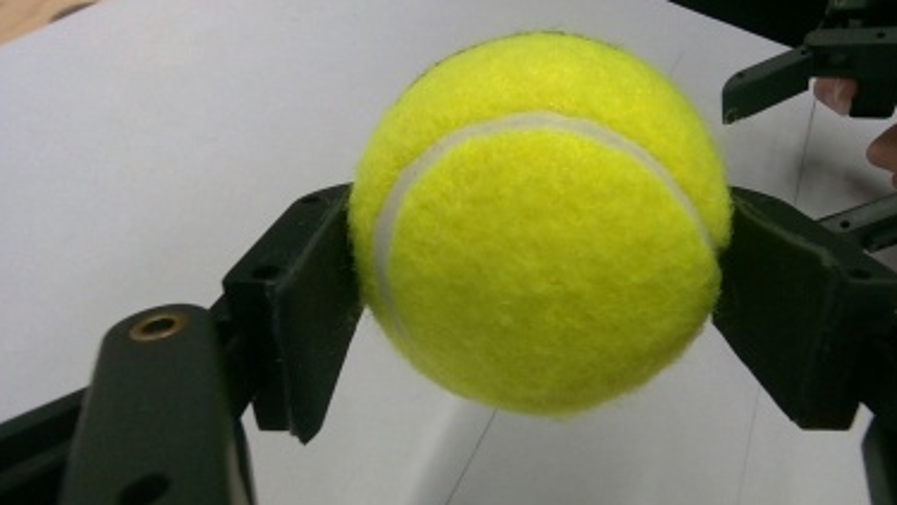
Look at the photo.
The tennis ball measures 5.8cm across.
